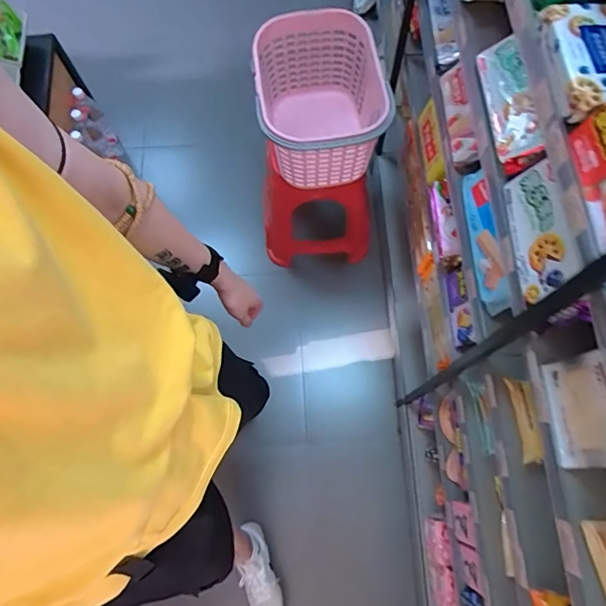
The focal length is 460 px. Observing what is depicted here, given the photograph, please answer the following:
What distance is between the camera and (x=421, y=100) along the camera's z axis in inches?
47.59

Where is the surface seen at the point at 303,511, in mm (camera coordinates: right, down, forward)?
(1, 735, 1632)

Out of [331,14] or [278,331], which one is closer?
[331,14]

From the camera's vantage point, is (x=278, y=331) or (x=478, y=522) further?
(x=278, y=331)

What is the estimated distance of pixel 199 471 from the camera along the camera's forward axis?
0.524 m

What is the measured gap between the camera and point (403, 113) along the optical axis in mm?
1427

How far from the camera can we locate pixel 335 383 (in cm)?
161.4

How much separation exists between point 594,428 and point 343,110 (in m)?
1.073

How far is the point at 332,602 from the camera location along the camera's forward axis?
1.539m

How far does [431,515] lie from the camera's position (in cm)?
129.1

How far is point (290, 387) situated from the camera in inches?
64.09

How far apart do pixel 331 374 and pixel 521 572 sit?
943mm

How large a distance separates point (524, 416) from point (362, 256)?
99.4 centimetres

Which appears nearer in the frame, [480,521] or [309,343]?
[480,521]

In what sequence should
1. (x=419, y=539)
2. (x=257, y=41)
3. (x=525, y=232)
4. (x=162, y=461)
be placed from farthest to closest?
(x=419, y=539)
(x=257, y=41)
(x=525, y=232)
(x=162, y=461)

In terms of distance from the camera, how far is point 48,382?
0.999 feet

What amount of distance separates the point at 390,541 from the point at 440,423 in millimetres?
625

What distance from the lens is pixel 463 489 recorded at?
1.072 m

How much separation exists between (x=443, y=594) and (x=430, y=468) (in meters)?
0.311

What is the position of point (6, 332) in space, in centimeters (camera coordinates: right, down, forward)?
(-17.1, 1.7, 26.6)

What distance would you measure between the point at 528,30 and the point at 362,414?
4.001 ft

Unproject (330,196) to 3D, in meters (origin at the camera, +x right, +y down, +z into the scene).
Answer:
(0.084, -0.324, 1.399)

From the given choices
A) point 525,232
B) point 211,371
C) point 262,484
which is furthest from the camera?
point 262,484
